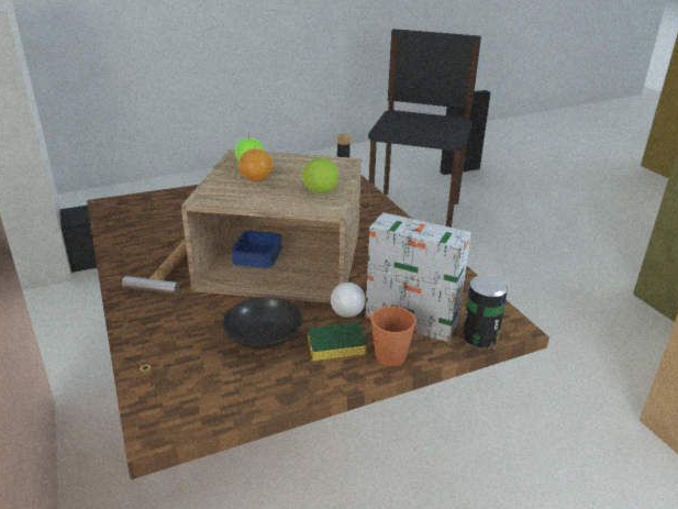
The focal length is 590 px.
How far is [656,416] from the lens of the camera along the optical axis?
1.725 m

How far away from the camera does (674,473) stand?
1628 mm

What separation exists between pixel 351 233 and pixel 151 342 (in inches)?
17.42

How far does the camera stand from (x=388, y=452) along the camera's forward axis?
1.688 metres

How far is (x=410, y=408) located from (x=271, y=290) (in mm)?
824

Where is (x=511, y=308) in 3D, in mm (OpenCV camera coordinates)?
(346, 108, 1182)

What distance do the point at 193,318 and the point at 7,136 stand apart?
4.530 ft

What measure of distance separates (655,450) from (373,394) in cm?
117.0

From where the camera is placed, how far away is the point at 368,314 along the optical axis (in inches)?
44.88

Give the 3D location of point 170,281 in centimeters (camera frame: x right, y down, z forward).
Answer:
(-33.5, 5.4, 120.1)

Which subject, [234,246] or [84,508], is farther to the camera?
[84,508]

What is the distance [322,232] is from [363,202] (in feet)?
0.709

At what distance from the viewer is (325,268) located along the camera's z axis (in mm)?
1284

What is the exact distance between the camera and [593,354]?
2.064 m

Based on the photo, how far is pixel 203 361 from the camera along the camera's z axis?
103.7 cm

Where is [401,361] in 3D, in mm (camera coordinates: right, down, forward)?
(109, 185, 1030)

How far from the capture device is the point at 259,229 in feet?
4.709

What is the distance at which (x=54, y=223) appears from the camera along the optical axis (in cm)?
228.7

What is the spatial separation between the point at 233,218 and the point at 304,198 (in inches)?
13.02
